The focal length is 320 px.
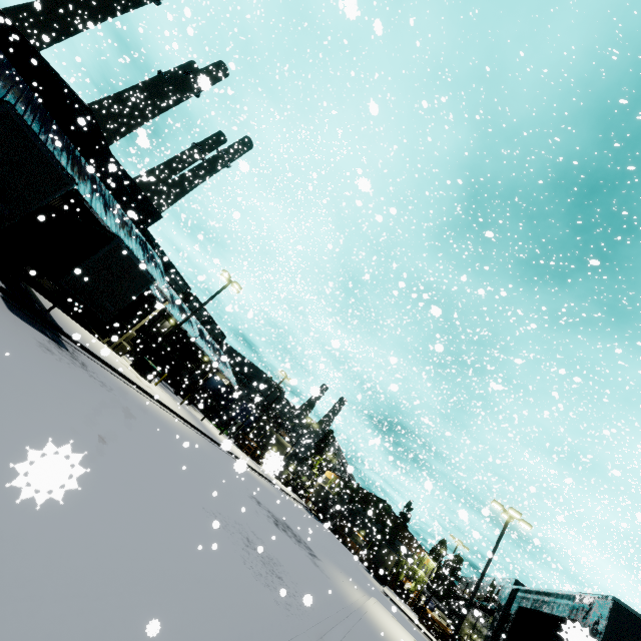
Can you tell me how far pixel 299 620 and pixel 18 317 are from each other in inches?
540

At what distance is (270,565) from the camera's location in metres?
11.0

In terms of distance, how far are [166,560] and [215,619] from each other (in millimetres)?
1337

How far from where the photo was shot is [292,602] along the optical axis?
959 cm

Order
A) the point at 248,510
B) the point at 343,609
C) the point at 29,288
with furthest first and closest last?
the point at 29,288, the point at 248,510, the point at 343,609

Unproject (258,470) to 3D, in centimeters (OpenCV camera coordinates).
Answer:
(-714, 1736, 3716)

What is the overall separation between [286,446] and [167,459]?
136 ft

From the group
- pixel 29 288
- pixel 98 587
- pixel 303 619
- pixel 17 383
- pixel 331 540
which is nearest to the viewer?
pixel 98 587

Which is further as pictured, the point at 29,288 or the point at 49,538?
the point at 29,288

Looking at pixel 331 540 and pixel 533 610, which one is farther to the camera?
pixel 331 540

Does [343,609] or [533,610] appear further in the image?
[343,609]

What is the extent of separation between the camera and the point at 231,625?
590 cm

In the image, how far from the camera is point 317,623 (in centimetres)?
958

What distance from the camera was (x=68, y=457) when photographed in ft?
20.6

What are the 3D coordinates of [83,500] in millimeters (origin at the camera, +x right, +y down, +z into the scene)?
(-4059, 3081, 5492)

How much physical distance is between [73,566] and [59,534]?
53cm

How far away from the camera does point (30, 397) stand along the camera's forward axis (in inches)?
282

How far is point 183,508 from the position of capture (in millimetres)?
8930

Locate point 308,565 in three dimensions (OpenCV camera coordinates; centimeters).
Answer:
(-58, 1230, 1609)

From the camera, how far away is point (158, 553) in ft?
19.6

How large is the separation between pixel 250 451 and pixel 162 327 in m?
19.8

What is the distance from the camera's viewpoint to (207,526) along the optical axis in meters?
9.23

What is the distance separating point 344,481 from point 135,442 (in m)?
62.3
